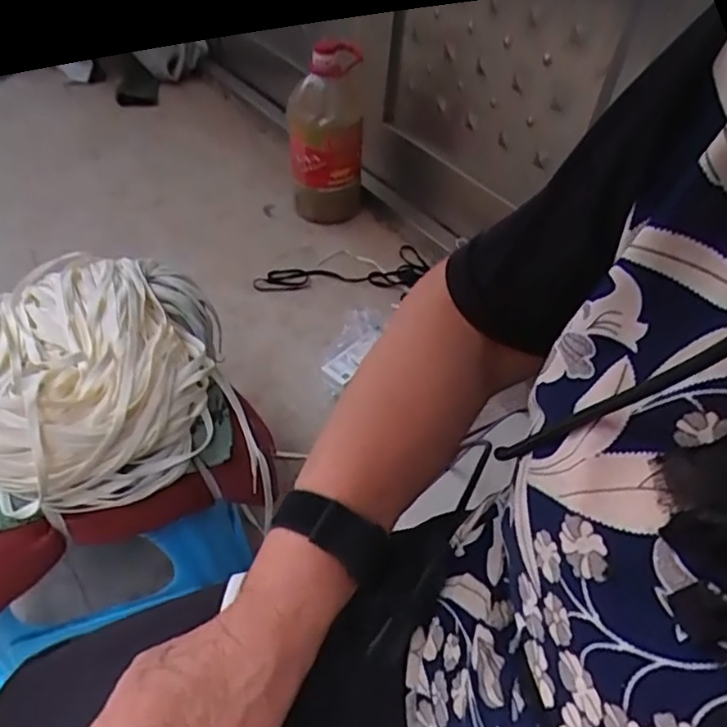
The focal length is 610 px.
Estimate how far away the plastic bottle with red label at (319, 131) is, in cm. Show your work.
Edge pixels: (325, 39), (323, 224)
Physical size ≈ 43.1 cm
Size in the image = √((325 − 323)² + (224 − 39)²) = 185 px
Distance from the camera = focal length × physical size / size in the image = 610 × 43.1 / 185 = 142.1 cm
